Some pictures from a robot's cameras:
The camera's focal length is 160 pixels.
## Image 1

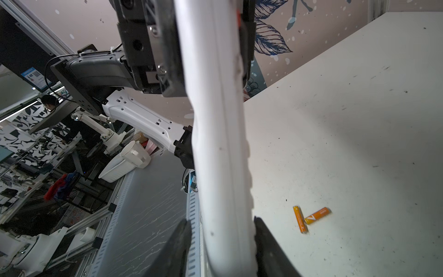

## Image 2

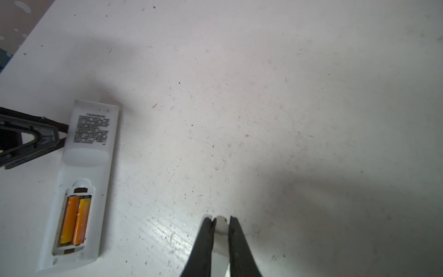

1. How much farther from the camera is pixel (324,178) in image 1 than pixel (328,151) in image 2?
15.5 cm.
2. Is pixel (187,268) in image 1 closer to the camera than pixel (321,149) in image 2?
Nope.
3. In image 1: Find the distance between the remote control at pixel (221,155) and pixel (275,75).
72.1 cm.
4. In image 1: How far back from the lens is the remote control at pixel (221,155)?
5.1 cm.
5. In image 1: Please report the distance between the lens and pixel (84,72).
28.4 cm.
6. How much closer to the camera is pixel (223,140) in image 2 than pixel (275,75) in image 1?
49.7 cm.
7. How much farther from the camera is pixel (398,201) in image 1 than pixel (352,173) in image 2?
9.1 cm.
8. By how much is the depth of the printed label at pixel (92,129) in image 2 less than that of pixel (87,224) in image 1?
44.7 cm.
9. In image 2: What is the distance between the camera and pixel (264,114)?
18.1 cm.
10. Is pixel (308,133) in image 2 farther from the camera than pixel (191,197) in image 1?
Nope.
